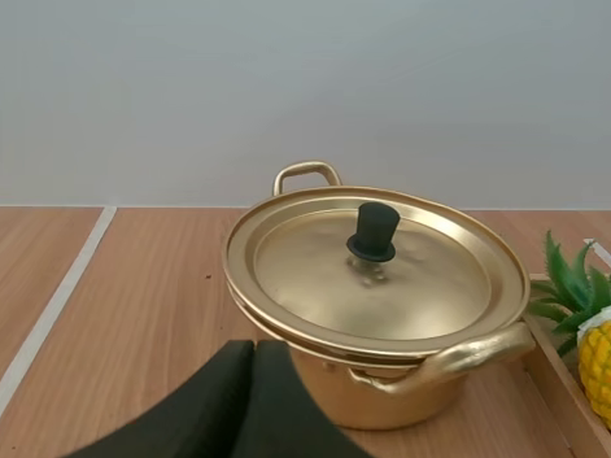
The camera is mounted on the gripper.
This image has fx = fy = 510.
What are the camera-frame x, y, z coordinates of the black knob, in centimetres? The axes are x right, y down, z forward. 3.5, -0.3, 27.3
